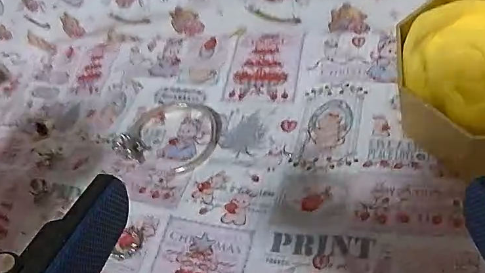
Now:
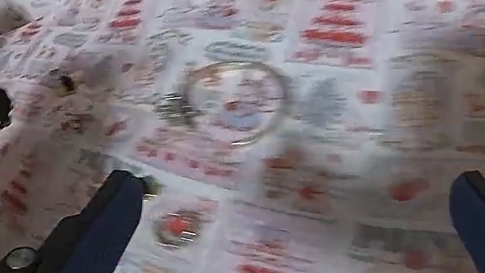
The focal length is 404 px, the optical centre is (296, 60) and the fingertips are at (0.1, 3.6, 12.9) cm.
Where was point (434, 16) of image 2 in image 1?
[349, 51]
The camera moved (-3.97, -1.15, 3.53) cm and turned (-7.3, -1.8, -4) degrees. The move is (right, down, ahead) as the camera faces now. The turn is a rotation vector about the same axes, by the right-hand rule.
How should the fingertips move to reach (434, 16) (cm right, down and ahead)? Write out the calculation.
Same point in image 1: (349, 51)
Lens distortion: too large to triangulate
Estimated depth ≈ 24.1 cm
Right of the camera ≈ 8.6 cm
Down from the camera ≈ -2.8 cm
Offset = (right, down, depth) − fingertips = (8.6, -2.8, 24.1) − (0.1, 3.6, 12.9) = (8.5, -6.4, 11.2) cm
Between the fingers? no
